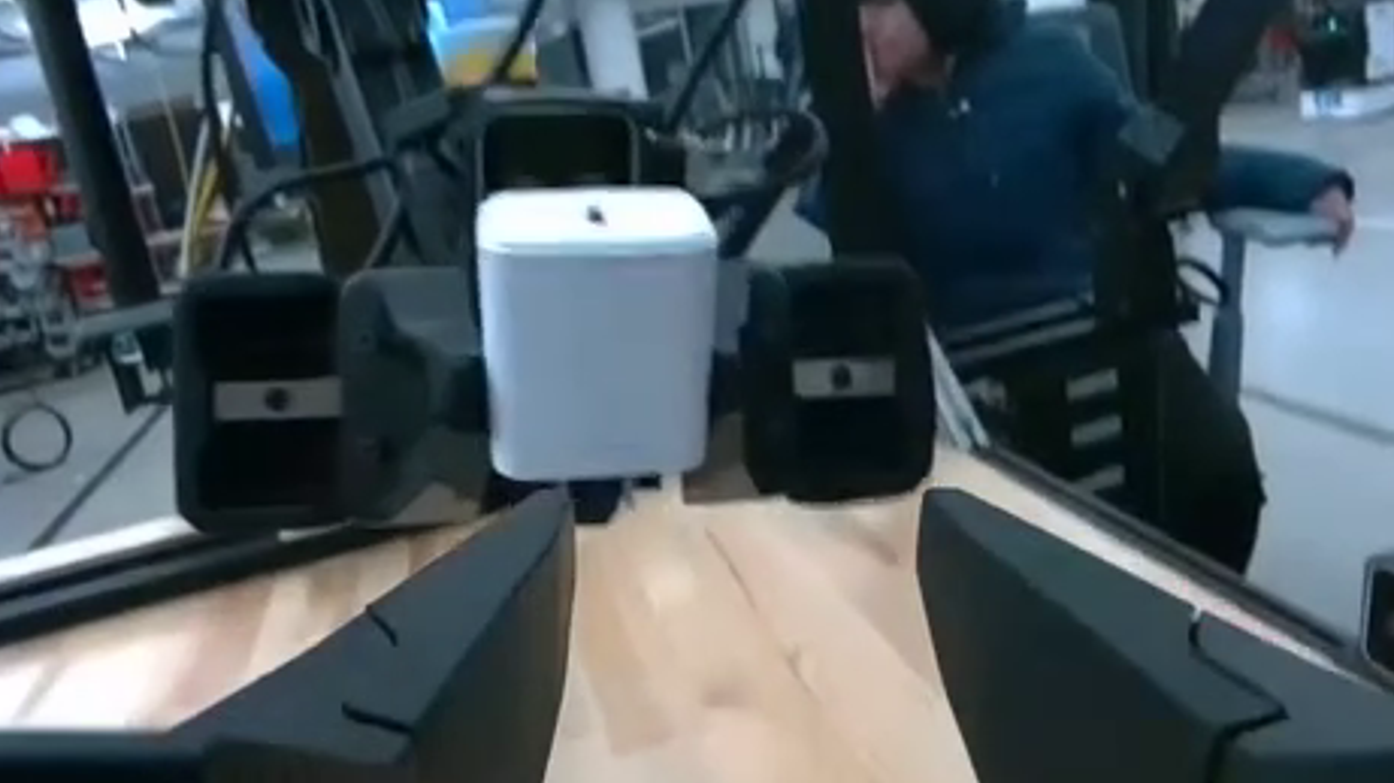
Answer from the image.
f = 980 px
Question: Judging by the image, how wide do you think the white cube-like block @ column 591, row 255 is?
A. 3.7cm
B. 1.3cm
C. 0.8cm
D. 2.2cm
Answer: A. 3.7cm

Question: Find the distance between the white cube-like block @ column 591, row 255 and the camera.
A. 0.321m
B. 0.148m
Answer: B. 0.148m

